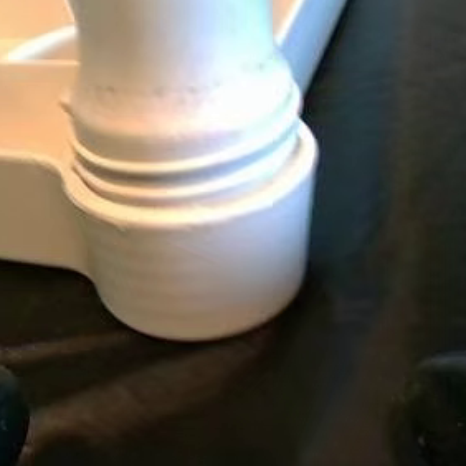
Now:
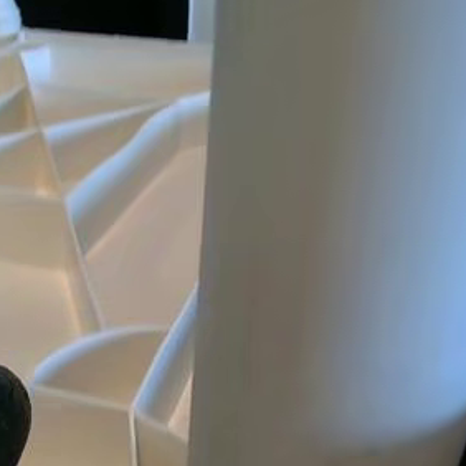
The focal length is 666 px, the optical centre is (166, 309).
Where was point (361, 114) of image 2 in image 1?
out of view
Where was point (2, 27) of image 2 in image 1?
out of view
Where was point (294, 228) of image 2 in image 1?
out of view
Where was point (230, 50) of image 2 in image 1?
out of view
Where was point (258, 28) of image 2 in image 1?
out of view
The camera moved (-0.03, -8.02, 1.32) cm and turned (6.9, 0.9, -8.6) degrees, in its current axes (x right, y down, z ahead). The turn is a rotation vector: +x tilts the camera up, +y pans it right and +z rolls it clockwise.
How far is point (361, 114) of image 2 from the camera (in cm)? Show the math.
Match in image 1: out of view, so can't triangulate
Depth ≈ 6.1 cm
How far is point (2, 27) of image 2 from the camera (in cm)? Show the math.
Match in image 1: out of view, so can't triangulate
Depth ≈ 57.2 cm
